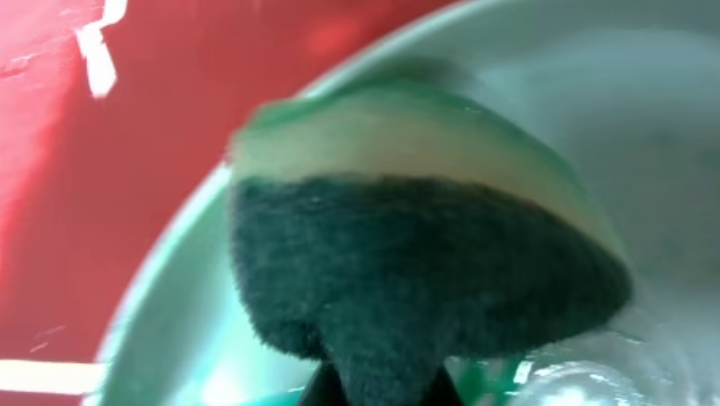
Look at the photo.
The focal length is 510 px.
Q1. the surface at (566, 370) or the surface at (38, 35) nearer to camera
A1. surface at (38, 35)

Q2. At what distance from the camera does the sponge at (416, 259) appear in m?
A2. 0.073

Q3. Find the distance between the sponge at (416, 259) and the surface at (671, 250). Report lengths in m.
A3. 0.061

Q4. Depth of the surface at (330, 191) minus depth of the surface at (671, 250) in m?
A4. -0.028

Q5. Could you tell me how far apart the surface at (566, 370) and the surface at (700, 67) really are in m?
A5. 0.064

